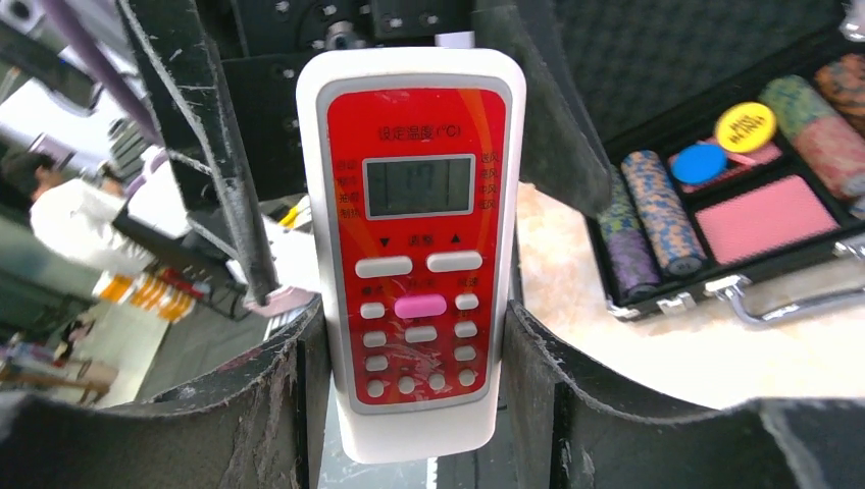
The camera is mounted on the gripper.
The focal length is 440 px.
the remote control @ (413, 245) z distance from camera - 11.2 cm
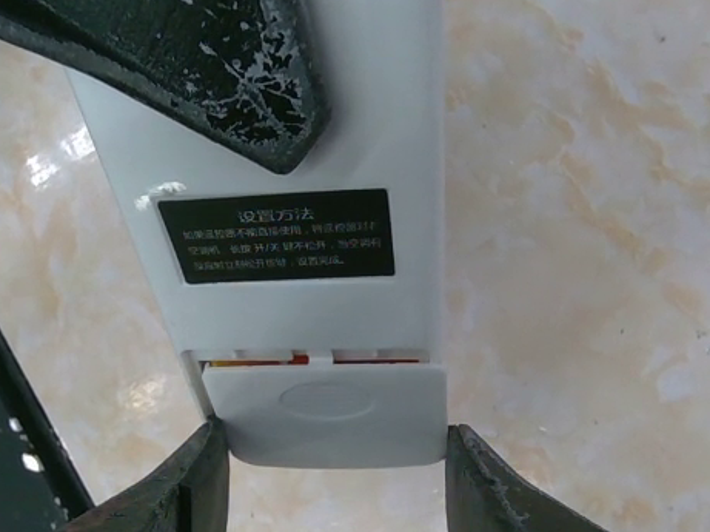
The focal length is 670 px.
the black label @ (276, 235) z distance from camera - 10.9 cm
